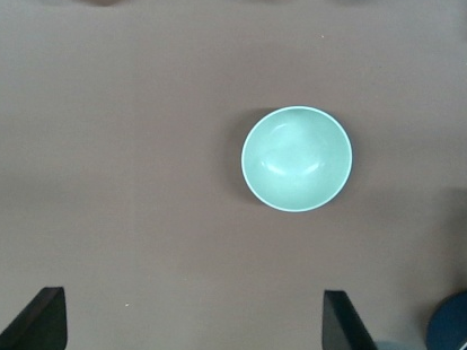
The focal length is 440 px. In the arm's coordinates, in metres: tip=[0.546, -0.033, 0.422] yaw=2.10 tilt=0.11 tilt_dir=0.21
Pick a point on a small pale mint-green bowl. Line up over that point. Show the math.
Small pale mint-green bowl: pixel (298, 149)
Where the gripper would land: (226, 115)
Error right in the image ~ 0.094 m
Error up in the image ~ -0.043 m
Image right, in the arm's axes = (cos(yaw), sin(yaw)) = (cos(2.10), sin(2.10)) = (-0.505, 0.863)
Image up, in the arm's axes = (-sin(yaw), cos(yaw)) = (-0.863, -0.505)
Move = error right * image right + error up * image up = 0.094 * (-0.505, 0.863) + (-0.043) * (-0.863, -0.505) = (-0.010, 0.103) m
New position = tip + move = (0.546, -0.033) + (-0.010, 0.103) = (0.536, 0.070) m
Distance to move = sqrt((-0.010)**2 + 0.103**2) = 0.103 m
Already lined up (within 0.02 m)? 0.103 >= 0.02, so no
